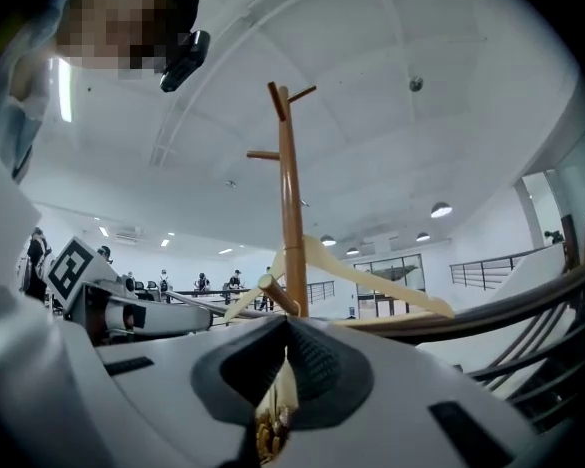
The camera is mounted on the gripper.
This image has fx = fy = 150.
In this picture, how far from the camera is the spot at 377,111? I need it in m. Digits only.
2.019
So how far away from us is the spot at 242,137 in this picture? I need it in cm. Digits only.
237.0
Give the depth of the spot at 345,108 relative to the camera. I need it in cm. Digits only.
204.8
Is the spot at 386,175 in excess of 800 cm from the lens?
No
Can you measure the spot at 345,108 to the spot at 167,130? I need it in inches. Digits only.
114.7
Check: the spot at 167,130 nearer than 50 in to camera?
No
